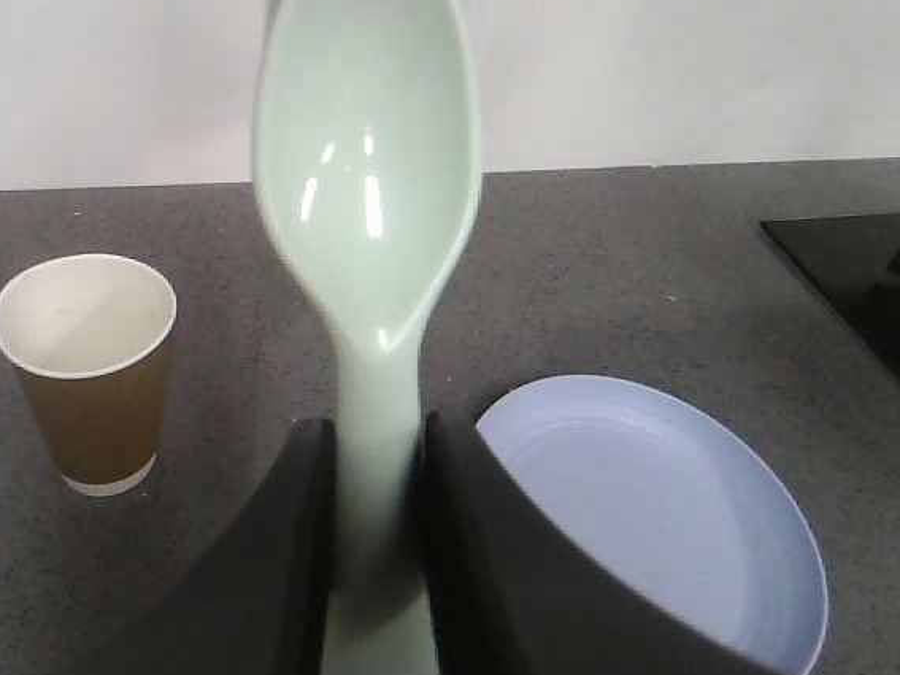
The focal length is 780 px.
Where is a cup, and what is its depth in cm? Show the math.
Pixel: (83, 321)
Endpoints: (58, 259), (154, 460)
Size in the image = √((154 - 58)² + (460 - 259)²) = 223 px
Real size ≈ 13.3 cm
Distance = focal length × real size / size in the image = 780 × 13.3 / 223 = 46.5 cm
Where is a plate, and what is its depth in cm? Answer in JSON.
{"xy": [643, 480], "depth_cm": 52.6}
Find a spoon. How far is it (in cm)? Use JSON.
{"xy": [365, 129], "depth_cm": 12.7}
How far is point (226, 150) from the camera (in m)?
0.703
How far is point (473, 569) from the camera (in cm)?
7.9
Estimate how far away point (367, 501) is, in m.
0.109
